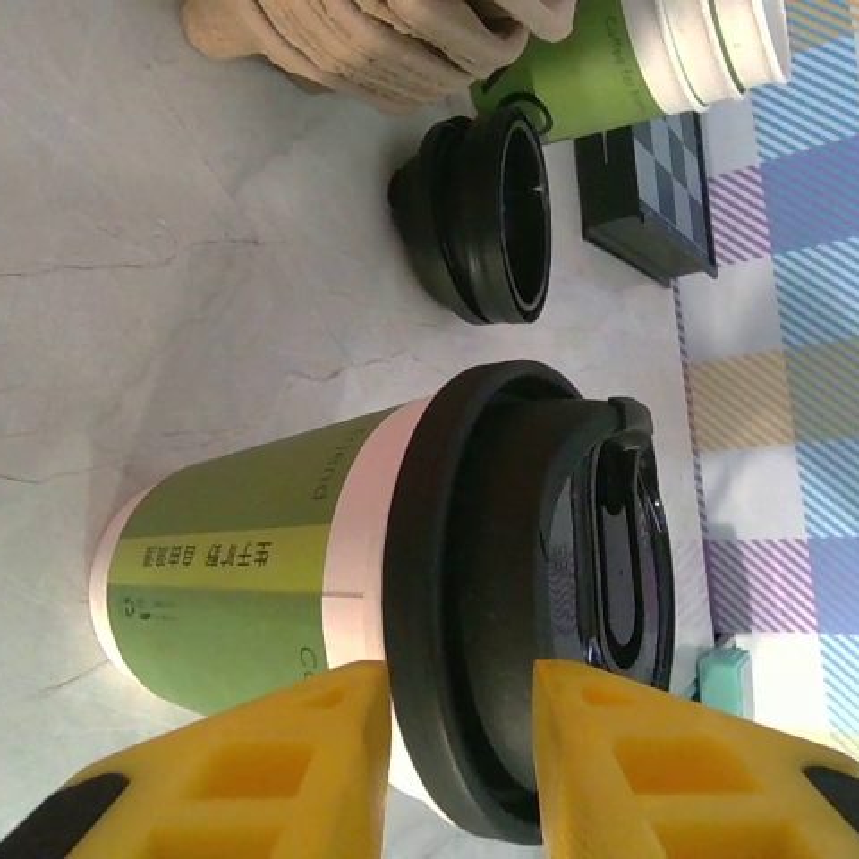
<question>Moving the lidless green cup and the coffee only sideways so that one eclipses the other as seen from the camera, which gets eclipsed, the lidless green cup or the coffee?
Options: the coffee | the lidless green cup</question>
<answer>the lidless green cup</answer>
<question>If you sort the lidless green cup and the loose black lid by negative x ascending, which is at index 0, the loose black lid or the lidless green cup?
Options: the loose black lid | the lidless green cup</question>
<answer>the lidless green cup</answer>
<question>If the robot exchanged the positions of the lidless green cup and the loose black lid, would the loose black lid appear on the right or left of the lidless green cup?
Options: right | left</question>
<answer>right</answer>
<question>A person stands in front of the camera, facing it. Which of their hands, right or left, is nearer to the coffee?
Options: left | right</question>
<answer>right</answer>
<question>What sign is the coffee's horizontal offset from centre if rightward counts as positive, negative or positive?
Options: negative | positive</question>
<answer>negative</answer>
